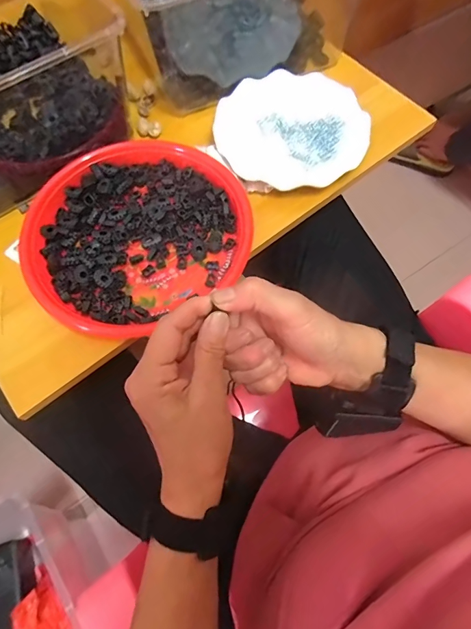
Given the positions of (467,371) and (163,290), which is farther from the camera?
(163,290)

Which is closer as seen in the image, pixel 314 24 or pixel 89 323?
pixel 89 323

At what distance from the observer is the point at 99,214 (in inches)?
17.30

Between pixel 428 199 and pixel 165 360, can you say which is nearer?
pixel 165 360

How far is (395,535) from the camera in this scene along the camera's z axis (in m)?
0.27

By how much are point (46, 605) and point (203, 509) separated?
41.7 cm

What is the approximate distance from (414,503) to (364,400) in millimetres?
80

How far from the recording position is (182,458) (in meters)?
0.24

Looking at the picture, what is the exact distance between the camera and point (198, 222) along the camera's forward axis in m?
0.43

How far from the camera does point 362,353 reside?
287mm

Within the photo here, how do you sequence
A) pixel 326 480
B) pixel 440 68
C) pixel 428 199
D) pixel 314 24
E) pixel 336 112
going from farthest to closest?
pixel 440 68
pixel 428 199
pixel 314 24
pixel 336 112
pixel 326 480

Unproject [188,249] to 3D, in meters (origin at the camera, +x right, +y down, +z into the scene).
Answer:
(-0.051, -0.070, 0.424)

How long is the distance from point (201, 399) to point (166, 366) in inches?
1.22

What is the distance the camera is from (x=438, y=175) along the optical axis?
1.10 m

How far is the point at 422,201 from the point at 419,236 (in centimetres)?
9.3

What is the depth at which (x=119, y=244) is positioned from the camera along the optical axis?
1.397 feet

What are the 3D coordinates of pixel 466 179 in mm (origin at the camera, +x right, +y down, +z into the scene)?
(646, -378, 1091)

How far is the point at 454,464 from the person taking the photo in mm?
289

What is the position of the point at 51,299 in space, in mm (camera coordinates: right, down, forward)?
(-184, -15, 389)

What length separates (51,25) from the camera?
53.2 cm

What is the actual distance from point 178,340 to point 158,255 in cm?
19.1

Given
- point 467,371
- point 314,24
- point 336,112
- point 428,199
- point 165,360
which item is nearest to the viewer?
point 165,360

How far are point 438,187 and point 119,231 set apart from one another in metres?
0.97
